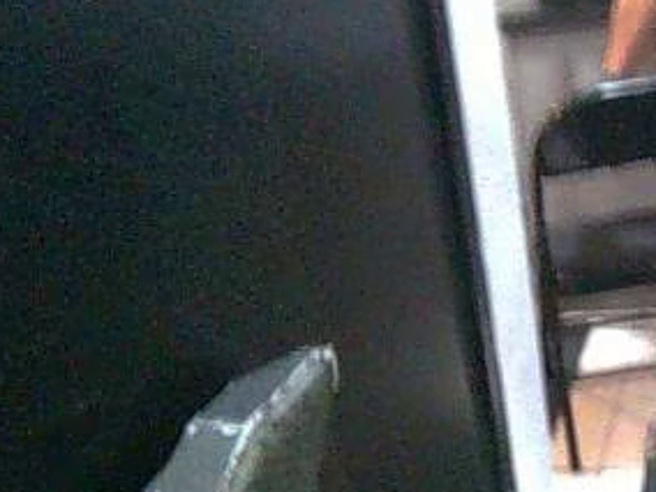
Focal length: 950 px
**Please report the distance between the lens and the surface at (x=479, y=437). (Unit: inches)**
41.3 inches

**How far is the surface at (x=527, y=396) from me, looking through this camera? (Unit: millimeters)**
1159 millimeters

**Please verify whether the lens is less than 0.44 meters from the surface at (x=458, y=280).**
no

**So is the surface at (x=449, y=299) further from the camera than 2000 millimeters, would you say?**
no

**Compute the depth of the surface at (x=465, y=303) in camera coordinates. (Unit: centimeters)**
101.9 centimeters

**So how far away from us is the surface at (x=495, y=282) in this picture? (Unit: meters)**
1.069 meters

